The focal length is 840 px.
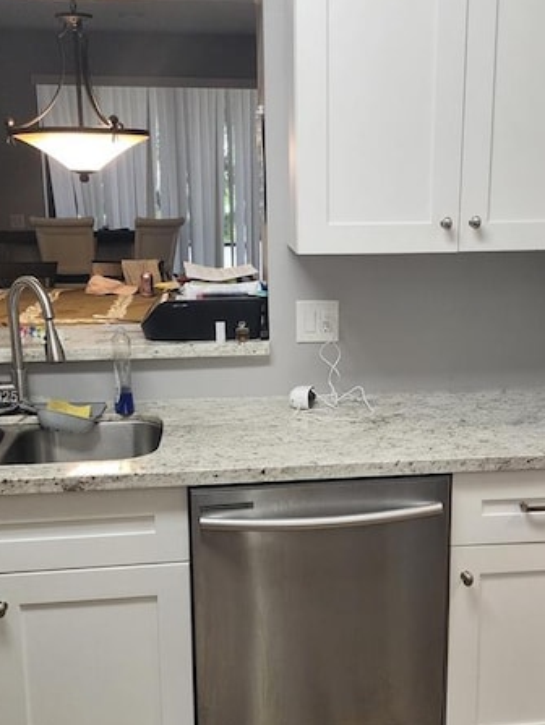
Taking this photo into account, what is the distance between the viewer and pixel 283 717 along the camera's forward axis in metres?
1.98

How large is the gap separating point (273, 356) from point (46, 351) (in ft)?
2.04

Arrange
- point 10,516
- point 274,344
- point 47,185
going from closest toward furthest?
point 10,516
point 274,344
point 47,185

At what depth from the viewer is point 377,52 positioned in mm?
2000

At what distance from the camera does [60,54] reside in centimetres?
515

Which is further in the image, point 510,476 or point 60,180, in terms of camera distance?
point 60,180

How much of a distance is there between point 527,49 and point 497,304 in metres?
0.73

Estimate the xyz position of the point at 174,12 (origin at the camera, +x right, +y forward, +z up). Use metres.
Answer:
(-0.54, 4.83, 1.95)

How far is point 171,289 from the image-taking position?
3.01 metres

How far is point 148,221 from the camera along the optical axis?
15.6ft

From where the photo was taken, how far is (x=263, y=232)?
8.01ft

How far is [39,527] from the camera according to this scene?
1878 millimetres

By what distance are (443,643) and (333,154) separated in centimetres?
121

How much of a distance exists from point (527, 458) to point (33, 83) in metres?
4.24

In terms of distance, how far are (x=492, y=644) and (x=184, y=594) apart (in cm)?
76

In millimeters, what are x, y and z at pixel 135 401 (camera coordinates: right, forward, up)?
(-388, 2430, -114)

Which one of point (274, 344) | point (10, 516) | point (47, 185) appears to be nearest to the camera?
point (10, 516)

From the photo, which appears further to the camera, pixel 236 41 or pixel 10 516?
pixel 236 41

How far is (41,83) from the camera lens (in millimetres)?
5126

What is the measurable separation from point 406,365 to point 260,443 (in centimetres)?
64

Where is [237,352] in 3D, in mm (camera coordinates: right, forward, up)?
(-97, 2421, 25)

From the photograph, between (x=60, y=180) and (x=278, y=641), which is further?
(x=60, y=180)

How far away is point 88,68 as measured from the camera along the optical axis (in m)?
5.02
